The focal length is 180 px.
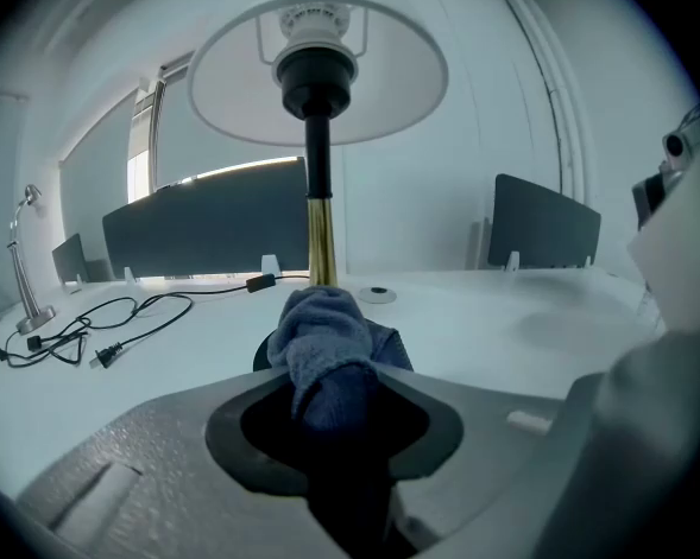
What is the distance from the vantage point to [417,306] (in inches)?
11.16

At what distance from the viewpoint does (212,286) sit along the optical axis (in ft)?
1.157

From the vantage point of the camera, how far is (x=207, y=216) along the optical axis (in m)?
0.332

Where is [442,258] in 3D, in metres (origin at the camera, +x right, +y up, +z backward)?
(0.291, 0.066, -0.530)

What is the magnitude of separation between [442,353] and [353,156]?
0.469 m

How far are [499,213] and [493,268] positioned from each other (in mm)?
217

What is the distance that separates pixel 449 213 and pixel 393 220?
18.2cm

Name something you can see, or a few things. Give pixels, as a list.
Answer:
- bunched blue cloth (329, 338)

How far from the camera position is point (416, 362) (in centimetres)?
17.3

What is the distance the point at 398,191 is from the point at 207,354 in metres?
0.530

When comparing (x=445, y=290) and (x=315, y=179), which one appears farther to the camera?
(x=445, y=290)

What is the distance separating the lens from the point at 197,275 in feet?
1.265

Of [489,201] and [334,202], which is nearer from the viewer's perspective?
[334,202]

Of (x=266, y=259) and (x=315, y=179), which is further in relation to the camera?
(x=266, y=259)

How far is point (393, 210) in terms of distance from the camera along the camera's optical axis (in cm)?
47.0

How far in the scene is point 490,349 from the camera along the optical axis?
0.595ft

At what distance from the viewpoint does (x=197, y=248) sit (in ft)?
1.162

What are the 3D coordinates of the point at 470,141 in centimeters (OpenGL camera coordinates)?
(38.1, 42.5, -42.1)
